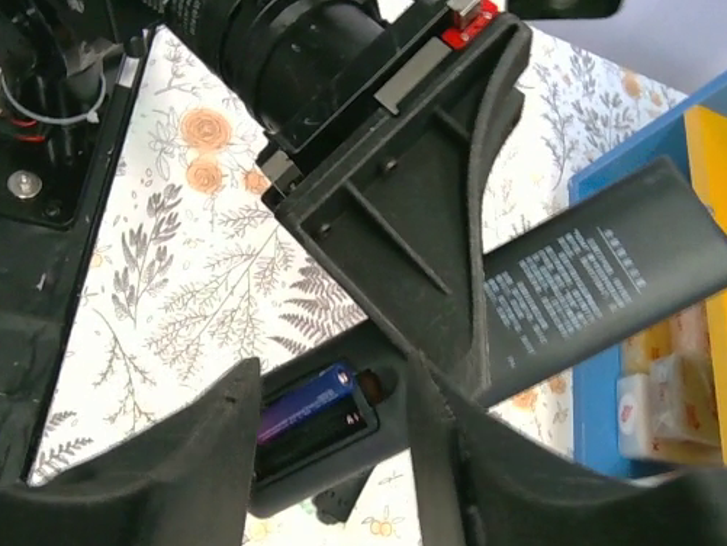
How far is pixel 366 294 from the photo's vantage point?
0.185m

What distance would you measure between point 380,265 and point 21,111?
1.026 ft

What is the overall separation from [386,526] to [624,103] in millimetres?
543

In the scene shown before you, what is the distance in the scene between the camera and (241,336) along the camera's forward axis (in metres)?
0.397

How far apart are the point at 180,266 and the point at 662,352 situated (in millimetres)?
404

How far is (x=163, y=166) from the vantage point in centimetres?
41.7

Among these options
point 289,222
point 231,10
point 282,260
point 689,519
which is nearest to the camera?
point 689,519

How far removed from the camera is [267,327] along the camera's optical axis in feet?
1.334

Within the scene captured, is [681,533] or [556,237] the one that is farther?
[556,237]

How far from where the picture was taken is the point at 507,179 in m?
0.554

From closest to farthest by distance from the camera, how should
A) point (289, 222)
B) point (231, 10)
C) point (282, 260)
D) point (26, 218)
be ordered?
point (289, 222) → point (231, 10) → point (26, 218) → point (282, 260)

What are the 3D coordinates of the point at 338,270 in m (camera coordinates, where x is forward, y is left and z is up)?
(0.183, 0.008, 0.001)

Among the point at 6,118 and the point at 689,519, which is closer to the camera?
the point at 689,519

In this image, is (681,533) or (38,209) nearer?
(681,533)

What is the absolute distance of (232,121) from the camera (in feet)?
1.491

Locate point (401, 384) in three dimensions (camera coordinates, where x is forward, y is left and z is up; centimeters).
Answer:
(18.5, -1.2, -3.6)

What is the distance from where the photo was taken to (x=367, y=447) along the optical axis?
7.32 inches

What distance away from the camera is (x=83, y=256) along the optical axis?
37.7 cm

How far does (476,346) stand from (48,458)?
27.9 centimetres

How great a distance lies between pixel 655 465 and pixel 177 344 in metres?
0.396

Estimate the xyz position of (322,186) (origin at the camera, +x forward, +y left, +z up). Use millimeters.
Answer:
(180, 13, 27)

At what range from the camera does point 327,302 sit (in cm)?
43.3
